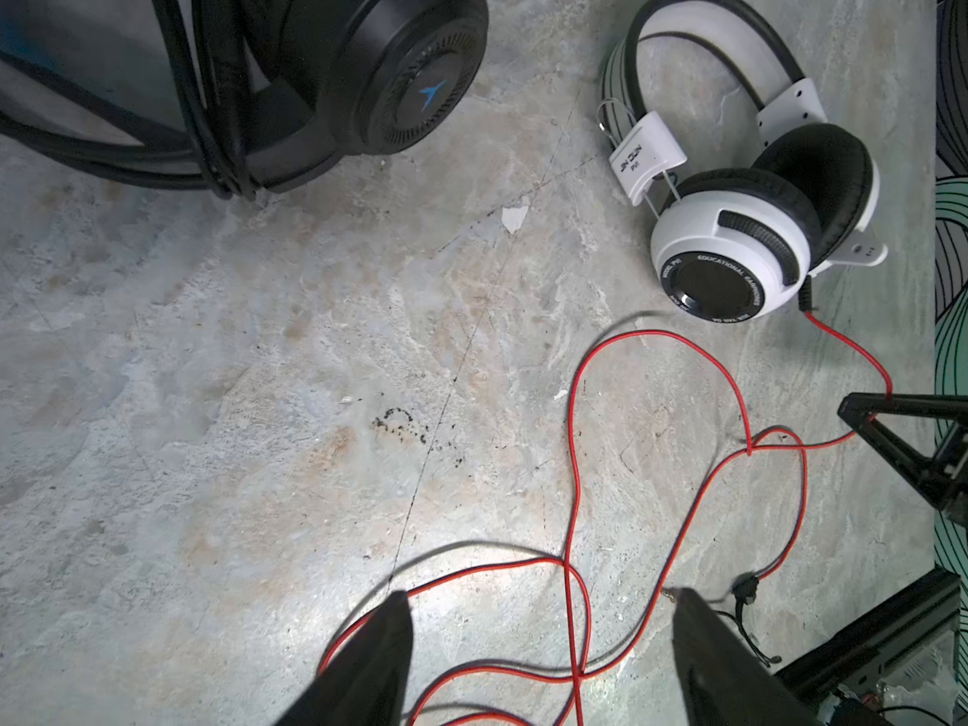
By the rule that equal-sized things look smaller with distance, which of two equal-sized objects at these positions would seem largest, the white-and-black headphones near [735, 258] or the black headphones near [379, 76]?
the black headphones
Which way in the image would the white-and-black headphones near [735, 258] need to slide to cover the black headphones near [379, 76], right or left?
left
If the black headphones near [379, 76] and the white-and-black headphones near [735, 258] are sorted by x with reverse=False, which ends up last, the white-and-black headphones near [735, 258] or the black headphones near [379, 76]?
the white-and-black headphones
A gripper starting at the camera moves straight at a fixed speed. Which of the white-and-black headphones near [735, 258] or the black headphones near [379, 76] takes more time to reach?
the white-and-black headphones
